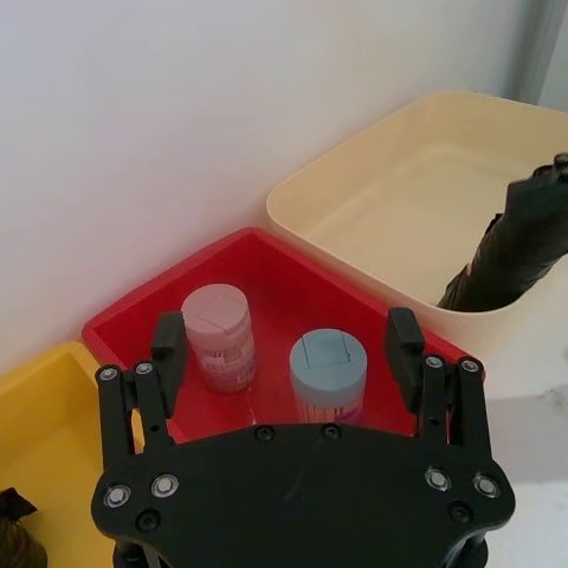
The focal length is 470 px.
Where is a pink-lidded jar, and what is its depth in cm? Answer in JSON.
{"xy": [217, 310], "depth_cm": 33.6}
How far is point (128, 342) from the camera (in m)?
0.38
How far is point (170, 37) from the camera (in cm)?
33.7
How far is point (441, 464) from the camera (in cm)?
10.9
